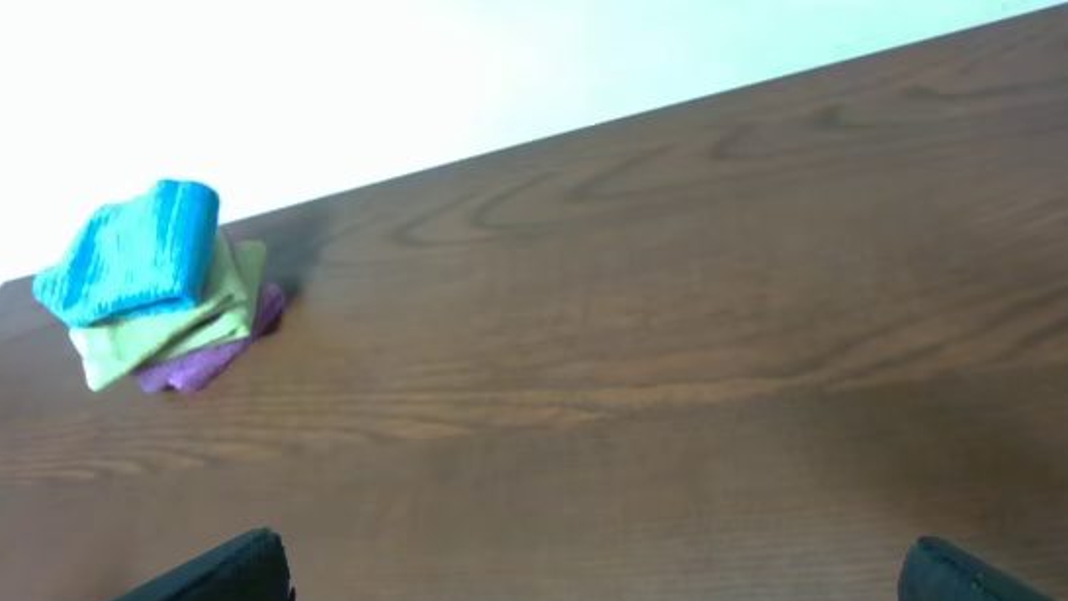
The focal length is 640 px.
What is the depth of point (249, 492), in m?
0.512
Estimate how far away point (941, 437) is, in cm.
35.8
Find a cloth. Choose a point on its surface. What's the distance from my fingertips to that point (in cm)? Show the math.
Where the fingertips would meet: at (587, 583), depth: about 9.5 cm
Cloth: at (132, 271), depth: about 54.8 cm
Forward = object depth - fingertip depth = 54.8 - 9.5 = 45.3 cm
Right of the fingertips: about -39.8 cm
Down from the fingertips: about -10.3 cm
Total distance = sqrt(forward^2 + right^2 + down^2) = sqrt(45.3^2 + (-39.8)^2 + (-10.3)^2) = 61.2 cm
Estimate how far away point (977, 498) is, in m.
0.334
